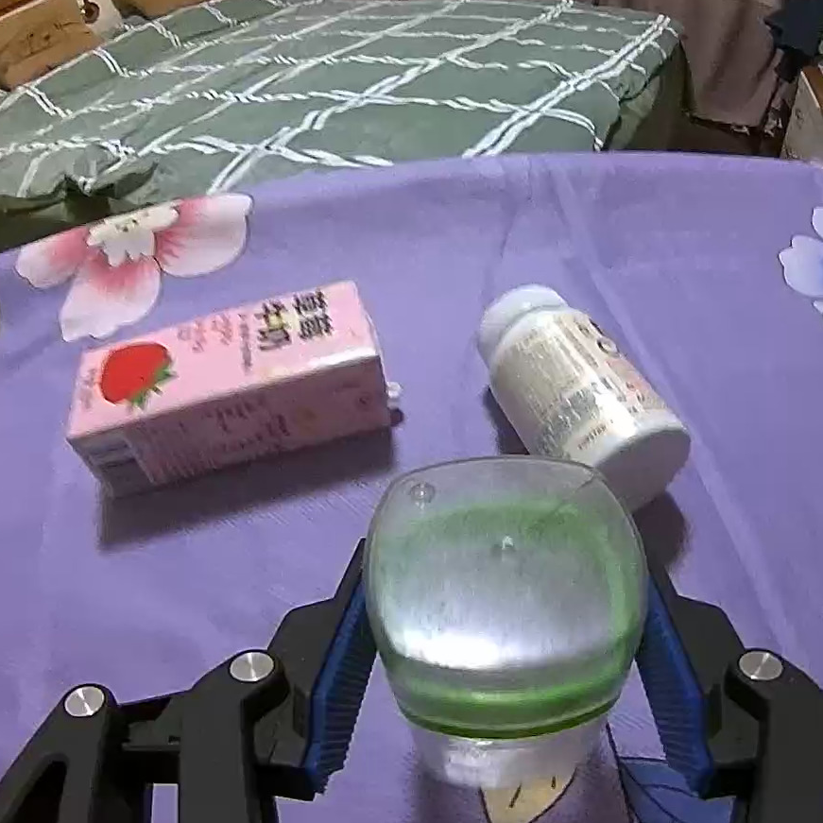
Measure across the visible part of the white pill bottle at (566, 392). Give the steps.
Real size ≈ 9.1 cm
Opposite edges: (489, 306), (659, 494)
Size in the image = √((659 - 489)² + (494 - 306)²) = 253 px
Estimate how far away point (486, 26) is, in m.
1.392
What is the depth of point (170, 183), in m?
0.760
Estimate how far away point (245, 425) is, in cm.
19.5
